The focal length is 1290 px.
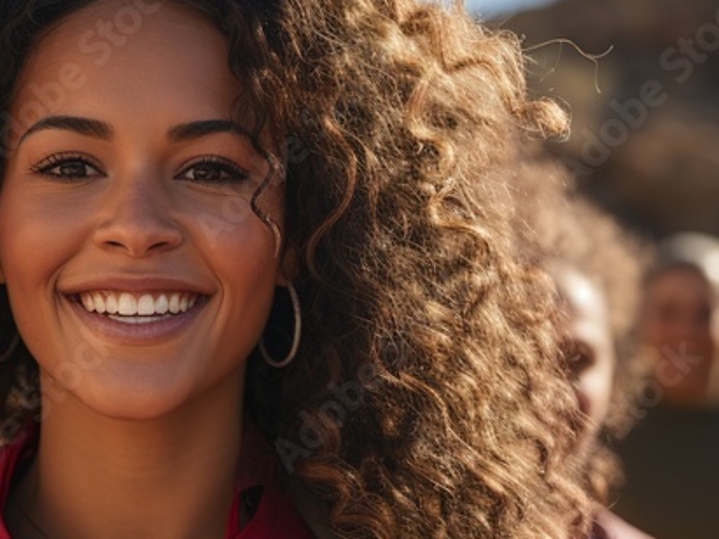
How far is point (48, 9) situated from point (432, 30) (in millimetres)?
602

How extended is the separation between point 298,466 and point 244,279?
330 mm

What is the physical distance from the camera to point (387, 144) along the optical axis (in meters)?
2.04

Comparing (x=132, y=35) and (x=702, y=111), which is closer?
(x=132, y=35)

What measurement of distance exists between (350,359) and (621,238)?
72.9 inches

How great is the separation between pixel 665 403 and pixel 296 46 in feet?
10.8

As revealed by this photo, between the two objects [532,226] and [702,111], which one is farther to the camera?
[702,111]

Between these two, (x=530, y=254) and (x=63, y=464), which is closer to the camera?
(x=63, y=464)

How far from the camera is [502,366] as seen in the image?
2.09 metres

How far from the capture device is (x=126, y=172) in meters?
1.79

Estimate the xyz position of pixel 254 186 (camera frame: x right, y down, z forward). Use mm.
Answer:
(-153, -120, 1868)

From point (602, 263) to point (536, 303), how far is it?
104cm

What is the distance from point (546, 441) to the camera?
2123mm

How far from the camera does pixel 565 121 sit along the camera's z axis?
2181 millimetres

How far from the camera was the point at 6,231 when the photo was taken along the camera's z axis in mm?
1874

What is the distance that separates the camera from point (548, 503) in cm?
213

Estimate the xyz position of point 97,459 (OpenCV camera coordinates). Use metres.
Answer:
(-0.40, 0.29, 1.92)

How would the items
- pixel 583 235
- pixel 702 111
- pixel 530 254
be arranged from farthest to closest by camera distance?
1. pixel 702 111
2. pixel 583 235
3. pixel 530 254

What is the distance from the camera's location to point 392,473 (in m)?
1.96

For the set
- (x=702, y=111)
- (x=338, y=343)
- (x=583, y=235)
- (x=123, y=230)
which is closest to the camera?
(x=123, y=230)

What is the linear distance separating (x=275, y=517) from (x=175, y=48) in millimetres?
700

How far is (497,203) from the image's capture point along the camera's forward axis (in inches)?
85.2

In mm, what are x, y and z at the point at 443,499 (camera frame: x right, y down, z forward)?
(126, 349, 1972)
